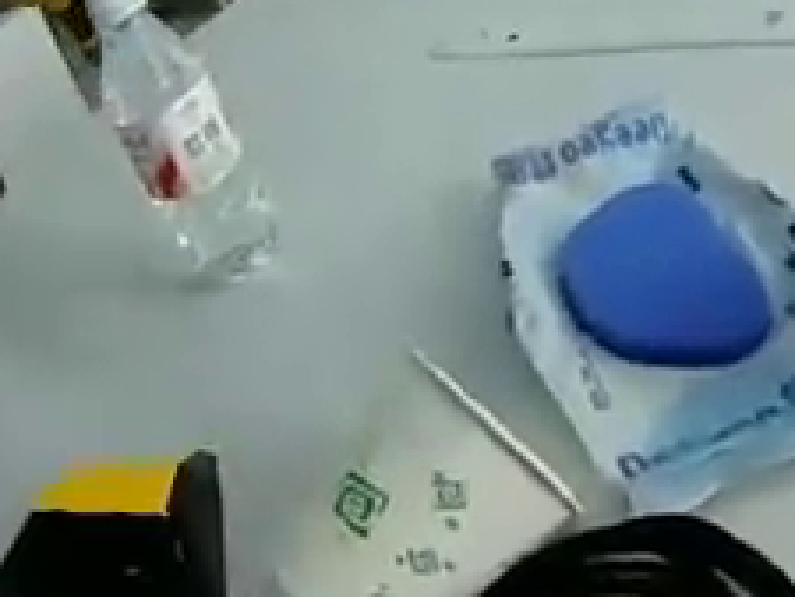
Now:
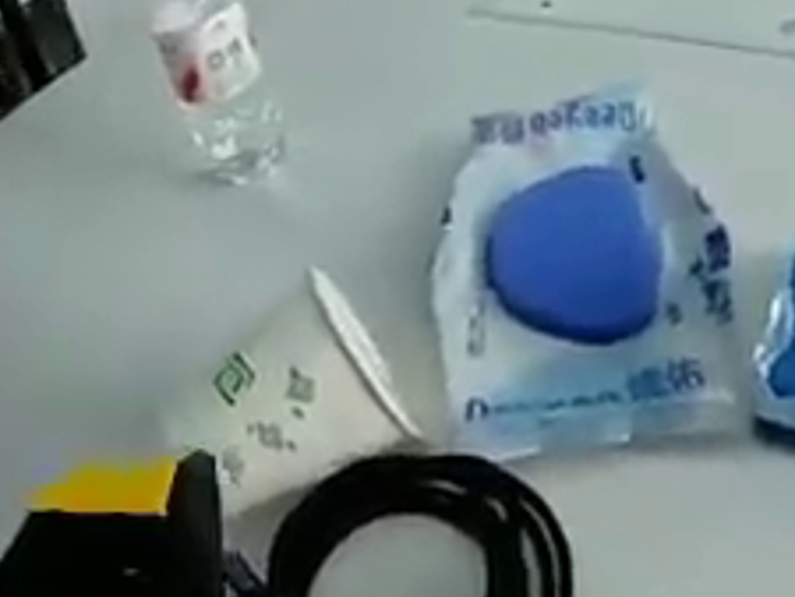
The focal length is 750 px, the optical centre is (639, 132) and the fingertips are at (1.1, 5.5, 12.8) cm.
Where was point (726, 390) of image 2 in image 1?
out of view
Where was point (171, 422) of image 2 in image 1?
[293, 577]
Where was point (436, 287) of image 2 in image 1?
[527, 346]
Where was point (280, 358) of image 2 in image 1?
[415, 466]
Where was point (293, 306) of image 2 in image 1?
[407, 401]
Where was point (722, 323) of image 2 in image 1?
out of view
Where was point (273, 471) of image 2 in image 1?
out of view
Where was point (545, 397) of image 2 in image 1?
[703, 431]
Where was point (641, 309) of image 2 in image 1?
[758, 316]
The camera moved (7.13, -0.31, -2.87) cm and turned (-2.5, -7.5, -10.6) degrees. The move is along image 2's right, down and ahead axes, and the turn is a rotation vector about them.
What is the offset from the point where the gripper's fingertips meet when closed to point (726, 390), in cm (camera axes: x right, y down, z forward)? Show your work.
Same point in image 1: out of view, so can't triangulate
Depth by eye: about 26.5 cm
Right of the camera: about 3.2 cm
Down from the camera: about 9.6 cm
Offset = (right, down, depth) - fingertips = (3.2, 9.6, 26.5) - (1.1, 5.5, 12.8) = (2.1, 4.1, 13.7) cm
Between the fingers? no
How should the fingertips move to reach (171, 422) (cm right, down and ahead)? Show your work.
Same point in image 1: (293, 577)
Lens distortion: too large to triangulate
Depth by eye: about 22.0 cm
Right of the camera: about -17.1 cm
Down from the camera: about 10.6 cm
Offset = (right, down, depth) - fingertips = (-17.1, 10.6, 22.0) - (1.1, 5.5, 12.8) = (-18.2, 5.1, 9.2) cm
Between the fingers? no
